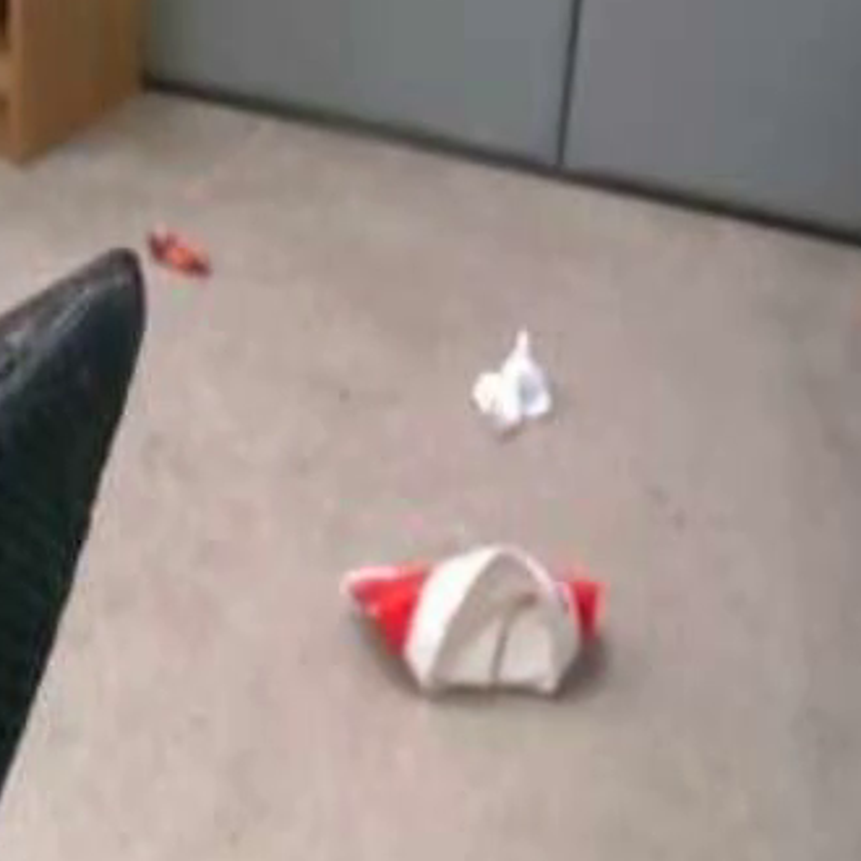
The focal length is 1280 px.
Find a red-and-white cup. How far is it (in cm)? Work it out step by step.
Position in the image: (478, 619)
Endpoints: (366, 619), (598, 619)
Span in the image = 598 - 366 = 232 px
Actual span: about 14.1 cm
Distance = focal length * actual span / span in the image = 1280 * 14.1 / 232 = 77.8 cm
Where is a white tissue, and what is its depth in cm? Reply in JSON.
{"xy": [512, 390], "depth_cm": 103.9}
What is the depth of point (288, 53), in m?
1.593
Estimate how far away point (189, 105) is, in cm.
154.8
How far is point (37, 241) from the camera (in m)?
1.173
